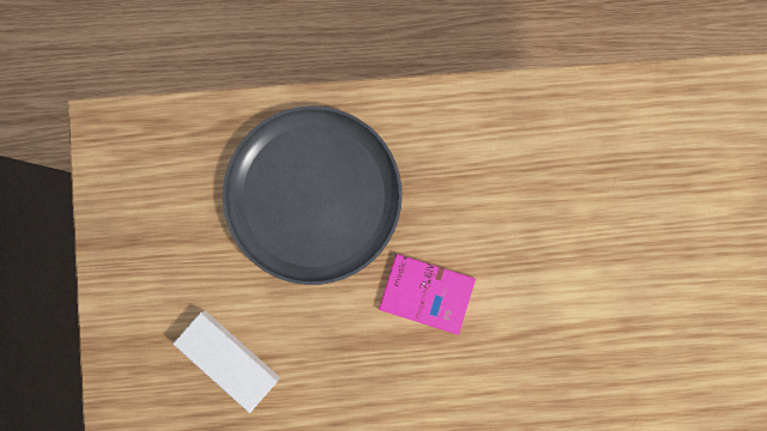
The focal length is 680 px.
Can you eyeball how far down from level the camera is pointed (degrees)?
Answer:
87
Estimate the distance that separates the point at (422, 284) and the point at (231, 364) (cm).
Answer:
16.2
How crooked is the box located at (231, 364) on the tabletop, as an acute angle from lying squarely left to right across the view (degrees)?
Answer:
41
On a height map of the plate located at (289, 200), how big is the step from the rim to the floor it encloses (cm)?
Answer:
1.1
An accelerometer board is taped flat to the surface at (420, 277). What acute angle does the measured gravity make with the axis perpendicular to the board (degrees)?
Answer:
0
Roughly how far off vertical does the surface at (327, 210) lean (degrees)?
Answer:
90
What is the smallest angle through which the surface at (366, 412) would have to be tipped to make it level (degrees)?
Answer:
0
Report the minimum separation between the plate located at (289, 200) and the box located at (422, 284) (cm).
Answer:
1.1
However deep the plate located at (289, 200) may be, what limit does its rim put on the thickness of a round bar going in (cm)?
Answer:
13.7
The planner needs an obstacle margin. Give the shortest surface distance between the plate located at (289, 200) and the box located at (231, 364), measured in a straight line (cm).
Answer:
5.6
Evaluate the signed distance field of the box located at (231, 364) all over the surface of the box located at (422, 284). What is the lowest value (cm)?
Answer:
9.6
